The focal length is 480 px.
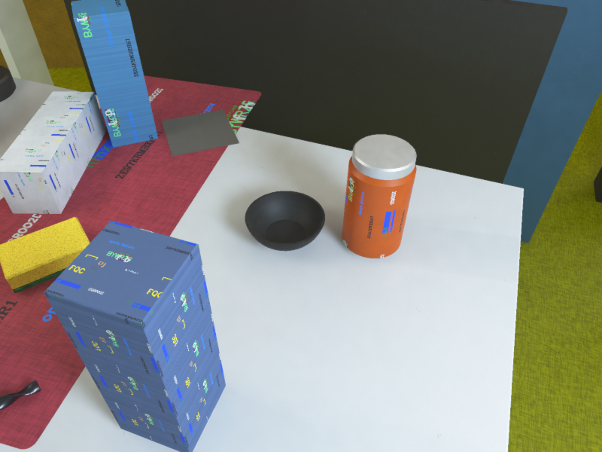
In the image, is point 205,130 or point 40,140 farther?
point 205,130

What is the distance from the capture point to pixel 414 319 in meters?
0.539

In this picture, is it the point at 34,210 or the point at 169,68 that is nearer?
the point at 34,210

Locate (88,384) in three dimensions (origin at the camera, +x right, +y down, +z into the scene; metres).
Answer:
(-0.210, 0.156, 0.478)

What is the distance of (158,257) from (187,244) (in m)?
0.022

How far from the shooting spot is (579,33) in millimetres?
1361

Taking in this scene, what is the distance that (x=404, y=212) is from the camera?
56.2cm

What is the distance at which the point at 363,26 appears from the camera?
934mm

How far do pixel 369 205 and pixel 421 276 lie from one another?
0.117 m

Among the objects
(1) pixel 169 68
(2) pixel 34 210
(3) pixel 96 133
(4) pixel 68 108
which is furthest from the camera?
(1) pixel 169 68

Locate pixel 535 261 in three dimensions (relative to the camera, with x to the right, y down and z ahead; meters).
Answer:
(0.880, 0.134, 1.817)

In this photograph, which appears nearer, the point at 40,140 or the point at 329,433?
the point at 329,433

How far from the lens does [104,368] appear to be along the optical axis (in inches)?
14.16

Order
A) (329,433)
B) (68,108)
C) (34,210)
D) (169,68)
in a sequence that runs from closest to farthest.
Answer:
(329,433)
(34,210)
(68,108)
(169,68)

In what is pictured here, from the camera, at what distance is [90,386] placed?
477 millimetres

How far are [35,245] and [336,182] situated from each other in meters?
0.402

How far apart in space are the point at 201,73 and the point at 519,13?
2.243ft

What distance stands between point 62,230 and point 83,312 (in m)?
0.329

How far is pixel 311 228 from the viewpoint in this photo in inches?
24.69

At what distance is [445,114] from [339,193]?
423mm

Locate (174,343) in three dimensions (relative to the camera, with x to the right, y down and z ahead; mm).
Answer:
(-89, 83, 342)

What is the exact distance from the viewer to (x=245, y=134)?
0.803 m

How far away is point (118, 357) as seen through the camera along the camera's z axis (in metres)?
0.337
